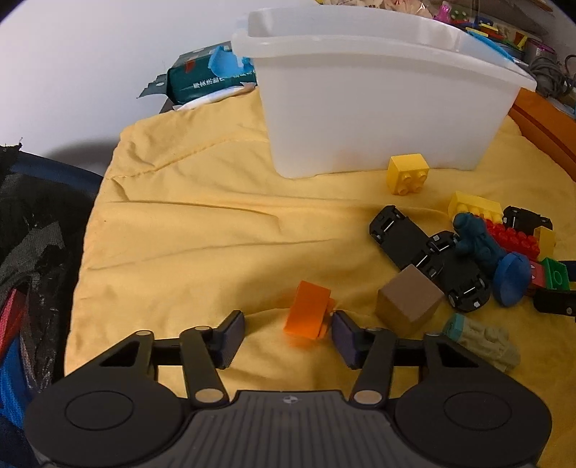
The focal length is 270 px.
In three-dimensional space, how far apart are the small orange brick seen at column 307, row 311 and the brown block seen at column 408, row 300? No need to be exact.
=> 6 centimetres.
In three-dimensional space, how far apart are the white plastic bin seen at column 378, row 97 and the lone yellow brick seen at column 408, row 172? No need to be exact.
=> 7 centimetres.
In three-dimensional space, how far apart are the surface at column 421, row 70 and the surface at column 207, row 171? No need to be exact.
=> 21 centimetres.
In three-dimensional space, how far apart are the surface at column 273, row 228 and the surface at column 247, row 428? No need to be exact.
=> 17 centimetres.
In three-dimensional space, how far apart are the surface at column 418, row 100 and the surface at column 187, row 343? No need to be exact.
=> 22 centimetres.
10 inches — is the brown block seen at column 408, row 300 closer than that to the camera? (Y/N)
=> Y.
